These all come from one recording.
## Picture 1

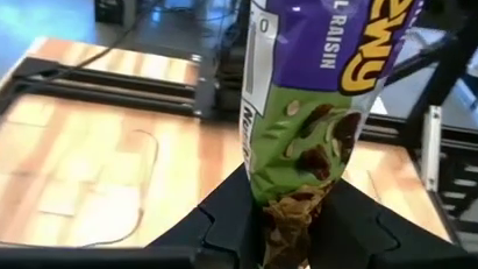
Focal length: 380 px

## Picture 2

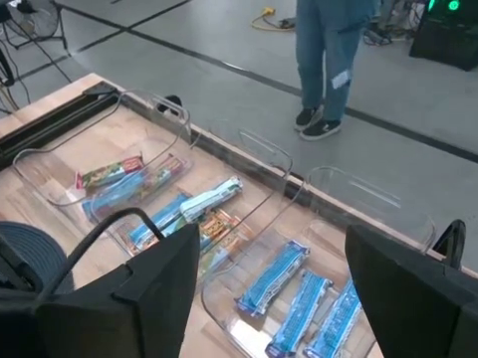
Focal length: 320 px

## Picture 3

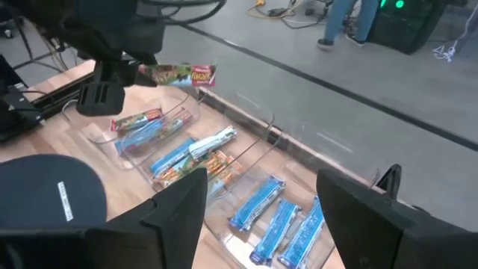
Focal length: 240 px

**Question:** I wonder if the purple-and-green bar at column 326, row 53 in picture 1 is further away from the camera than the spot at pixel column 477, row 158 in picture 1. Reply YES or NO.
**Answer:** NO.

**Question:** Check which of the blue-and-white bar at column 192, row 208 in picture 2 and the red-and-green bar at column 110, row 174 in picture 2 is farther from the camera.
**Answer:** The red-and-green bar.

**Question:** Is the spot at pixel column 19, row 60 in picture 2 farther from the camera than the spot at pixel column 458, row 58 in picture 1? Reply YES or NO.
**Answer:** YES.

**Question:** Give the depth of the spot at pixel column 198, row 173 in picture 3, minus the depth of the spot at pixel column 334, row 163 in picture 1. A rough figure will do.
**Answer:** 0.02 m.

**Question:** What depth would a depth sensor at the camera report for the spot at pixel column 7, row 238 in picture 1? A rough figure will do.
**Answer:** Around 0.46 m.

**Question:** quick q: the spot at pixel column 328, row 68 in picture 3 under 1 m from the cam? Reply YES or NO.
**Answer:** NO.

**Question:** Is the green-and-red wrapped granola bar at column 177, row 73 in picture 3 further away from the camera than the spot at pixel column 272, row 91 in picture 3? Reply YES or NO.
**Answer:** NO.

